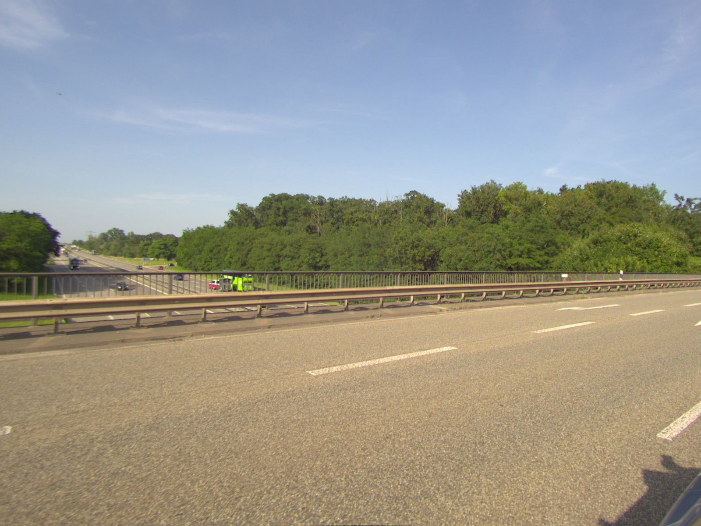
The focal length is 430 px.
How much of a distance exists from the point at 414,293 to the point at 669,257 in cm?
3911

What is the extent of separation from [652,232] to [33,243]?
9216 centimetres

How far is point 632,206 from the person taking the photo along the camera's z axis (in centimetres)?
6920

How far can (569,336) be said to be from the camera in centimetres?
879

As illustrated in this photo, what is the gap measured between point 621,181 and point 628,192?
3981 mm

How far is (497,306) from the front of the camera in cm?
1470

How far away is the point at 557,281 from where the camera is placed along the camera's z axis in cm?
1907

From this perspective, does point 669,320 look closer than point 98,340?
No

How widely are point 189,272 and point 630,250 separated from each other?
44.6 metres

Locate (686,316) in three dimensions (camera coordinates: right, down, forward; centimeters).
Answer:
(992, 151, 1254)

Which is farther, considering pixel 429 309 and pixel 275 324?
pixel 429 309

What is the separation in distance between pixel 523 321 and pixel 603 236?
41.9 m

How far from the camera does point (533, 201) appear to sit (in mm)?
70490

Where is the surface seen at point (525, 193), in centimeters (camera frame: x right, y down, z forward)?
(3190, -1217, 7811)

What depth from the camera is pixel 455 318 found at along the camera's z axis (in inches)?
456

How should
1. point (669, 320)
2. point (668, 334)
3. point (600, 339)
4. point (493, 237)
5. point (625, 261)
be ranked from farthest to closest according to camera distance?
point (493, 237), point (625, 261), point (669, 320), point (668, 334), point (600, 339)

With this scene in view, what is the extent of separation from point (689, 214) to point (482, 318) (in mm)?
61734

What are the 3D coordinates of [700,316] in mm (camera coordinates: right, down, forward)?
(10258, 1500, 12431)

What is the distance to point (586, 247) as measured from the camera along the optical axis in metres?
44.9

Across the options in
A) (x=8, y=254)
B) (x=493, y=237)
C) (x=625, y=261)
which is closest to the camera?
(x=625, y=261)

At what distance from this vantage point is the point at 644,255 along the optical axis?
4153 centimetres

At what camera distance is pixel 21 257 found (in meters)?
74.8

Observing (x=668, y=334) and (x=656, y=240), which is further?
(x=656, y=240)
